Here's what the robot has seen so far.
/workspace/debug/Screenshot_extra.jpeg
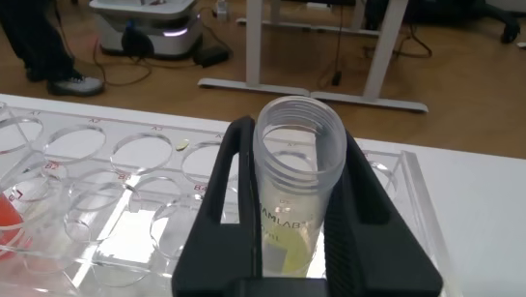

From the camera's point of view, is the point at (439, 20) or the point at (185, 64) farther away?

point at (439, 20)

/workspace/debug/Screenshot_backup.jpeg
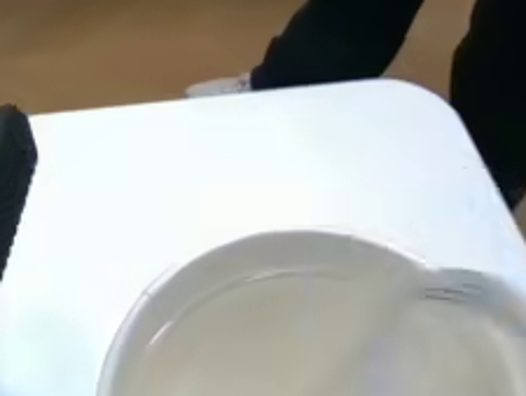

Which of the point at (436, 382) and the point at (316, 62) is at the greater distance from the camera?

point at (316, 62)

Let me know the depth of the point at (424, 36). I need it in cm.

148

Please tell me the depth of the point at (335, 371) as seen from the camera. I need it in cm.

15

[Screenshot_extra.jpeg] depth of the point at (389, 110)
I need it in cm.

158

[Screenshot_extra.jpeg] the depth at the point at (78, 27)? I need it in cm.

224

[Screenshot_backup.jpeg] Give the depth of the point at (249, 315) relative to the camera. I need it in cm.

15

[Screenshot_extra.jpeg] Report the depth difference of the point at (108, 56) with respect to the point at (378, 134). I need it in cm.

46

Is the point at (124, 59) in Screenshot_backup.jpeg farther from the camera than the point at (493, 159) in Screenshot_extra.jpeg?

Yes

